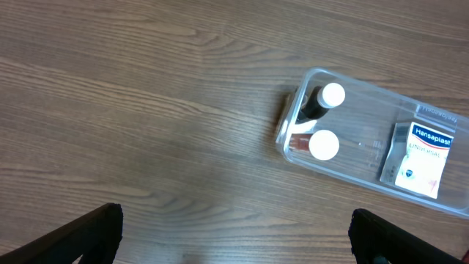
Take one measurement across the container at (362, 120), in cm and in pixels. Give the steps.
Real size ≈ 16.2 cm
Edges: (368, 187), (399, 94)
Size in pixels = √((399 - 368)² + (187 - 94)²) = 98 px
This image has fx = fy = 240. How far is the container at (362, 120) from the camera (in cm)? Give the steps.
Depth = focal length × real size / size in pixels = 240 × 16.2 / 98 = 39.7 cm
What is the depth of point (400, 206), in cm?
42.0
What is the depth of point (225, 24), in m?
0.411
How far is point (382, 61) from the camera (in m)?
0.427
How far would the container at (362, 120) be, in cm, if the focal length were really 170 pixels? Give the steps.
Depth = focal length × real size / size in pixels = 170 × 16.2 / 98 = 28.1 cm
